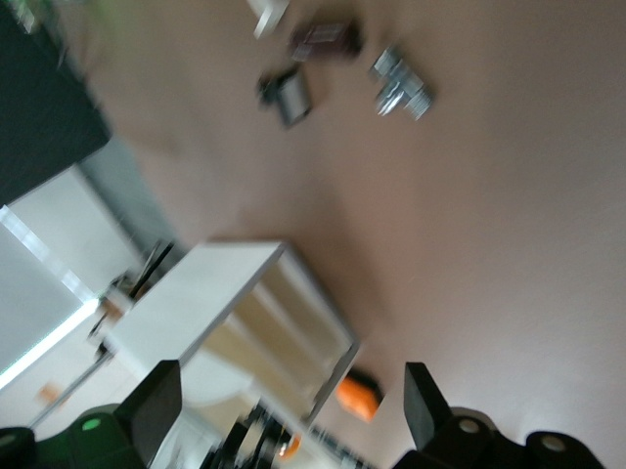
**Compared with the spot at pixel (360, 337), is the spot at pixel (480, 362) closer to the camera?**
yep

**Compared with the spot at pixel (134, 62), is the cabinet at (196, 292) closer to the camera?**
nope

**Compared with the spot at pixel (439, 108), is the spot at pixel (234, 135) closer to the camera?**
nope

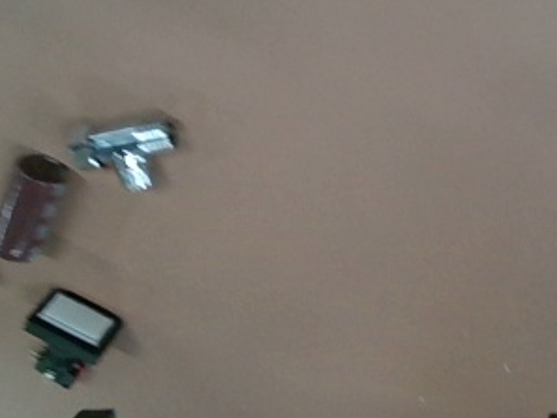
**Compared with the spot at pixel (51, 413), is the spot at pixel (331, 180) closer to the camera?**
yep

